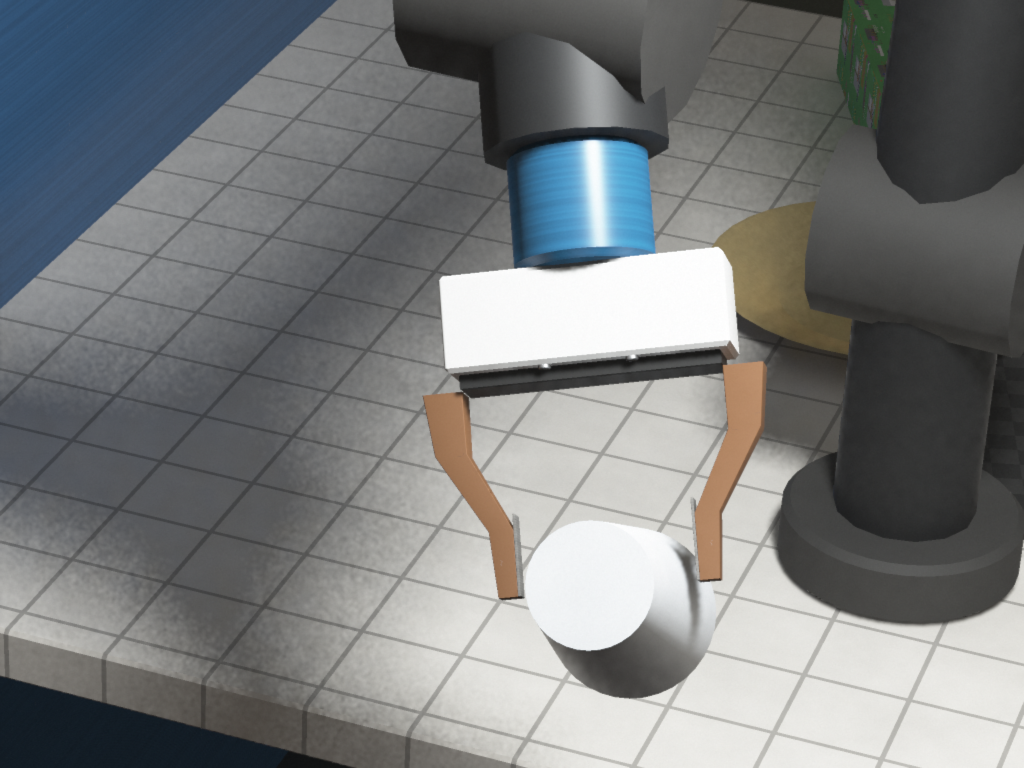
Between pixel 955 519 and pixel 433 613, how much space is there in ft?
0.884

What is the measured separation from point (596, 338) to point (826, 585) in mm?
457

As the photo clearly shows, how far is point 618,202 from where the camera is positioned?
1.283 meters

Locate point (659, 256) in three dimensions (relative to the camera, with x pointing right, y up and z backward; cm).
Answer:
(5.6, 4.9, -128.2)

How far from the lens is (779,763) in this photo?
5.218 ft

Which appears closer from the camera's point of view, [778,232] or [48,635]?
[48,635]

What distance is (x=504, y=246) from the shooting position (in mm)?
2043

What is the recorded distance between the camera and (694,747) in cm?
159.9

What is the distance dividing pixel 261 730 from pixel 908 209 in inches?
15.82

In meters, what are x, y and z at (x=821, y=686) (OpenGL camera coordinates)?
(0.152, -0.149, -1.648)

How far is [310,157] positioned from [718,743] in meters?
0.662

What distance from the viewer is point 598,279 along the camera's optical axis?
128.4 cm

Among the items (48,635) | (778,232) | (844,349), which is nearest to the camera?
(48,635)

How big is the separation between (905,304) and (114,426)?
46.1 centimetres

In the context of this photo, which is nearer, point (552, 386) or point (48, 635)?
point (552, 386)

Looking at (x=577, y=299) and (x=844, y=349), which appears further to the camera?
(x=844, y=349)

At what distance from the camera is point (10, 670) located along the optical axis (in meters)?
1.668

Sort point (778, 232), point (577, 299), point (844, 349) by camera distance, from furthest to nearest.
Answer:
point (778, 232) → point (844, 349) → point (577, 299)

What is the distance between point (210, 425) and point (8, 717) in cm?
33.5

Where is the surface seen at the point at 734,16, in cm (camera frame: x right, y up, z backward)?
(15.7, 25.9, -236.7)

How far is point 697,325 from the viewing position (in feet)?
4.181

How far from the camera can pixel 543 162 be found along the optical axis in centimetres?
128.6

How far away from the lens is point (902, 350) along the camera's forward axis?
165.1 cm
